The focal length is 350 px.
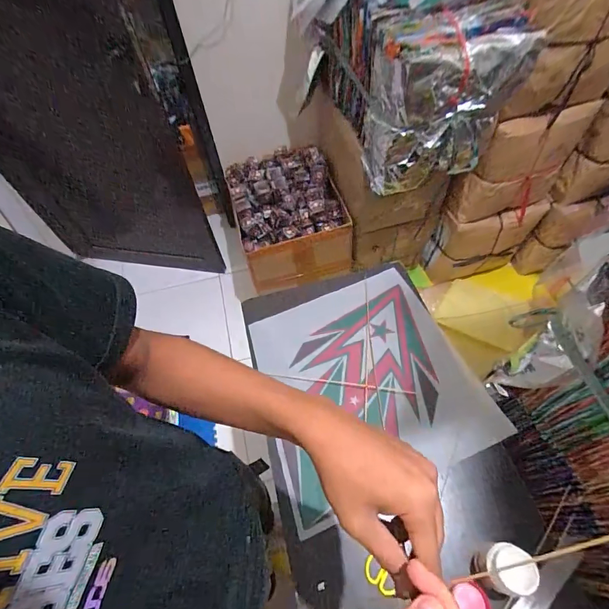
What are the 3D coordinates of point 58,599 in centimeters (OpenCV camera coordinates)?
(-12.8, 15.3, 18.3)

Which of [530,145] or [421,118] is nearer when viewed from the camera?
[421,118]

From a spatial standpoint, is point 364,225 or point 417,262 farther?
point 417,262

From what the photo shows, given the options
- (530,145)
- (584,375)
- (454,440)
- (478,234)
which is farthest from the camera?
(478,234)

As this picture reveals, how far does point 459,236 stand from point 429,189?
0.318 m

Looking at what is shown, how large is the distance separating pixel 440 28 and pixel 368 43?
193mm

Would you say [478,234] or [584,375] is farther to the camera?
[478,234]

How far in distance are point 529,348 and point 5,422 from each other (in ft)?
2.493

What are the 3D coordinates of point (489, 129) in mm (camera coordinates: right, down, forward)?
(526, -498, 1003)

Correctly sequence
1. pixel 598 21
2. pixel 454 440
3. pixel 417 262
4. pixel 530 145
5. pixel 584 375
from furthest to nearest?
pixel 417 262 > pixel 530 145 > pixel 598 21 > pixel 454 440 > pixel 584 375

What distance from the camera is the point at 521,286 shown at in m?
1.627

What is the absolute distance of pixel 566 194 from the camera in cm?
141.7

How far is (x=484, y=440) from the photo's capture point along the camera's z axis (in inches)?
24.40

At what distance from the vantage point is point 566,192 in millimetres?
1412

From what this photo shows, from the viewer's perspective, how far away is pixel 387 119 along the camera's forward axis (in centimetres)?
94.7

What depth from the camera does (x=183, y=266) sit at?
6.197 ft

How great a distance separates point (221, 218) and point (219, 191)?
0.181m

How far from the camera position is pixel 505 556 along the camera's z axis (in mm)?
474

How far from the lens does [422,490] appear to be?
25.1 centimetres

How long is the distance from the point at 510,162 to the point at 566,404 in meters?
0.961

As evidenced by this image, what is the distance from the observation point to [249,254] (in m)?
1.386

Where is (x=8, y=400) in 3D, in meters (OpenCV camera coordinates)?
(-0.264, 0.086, 0.315)

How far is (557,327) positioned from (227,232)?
184.4 centimetres
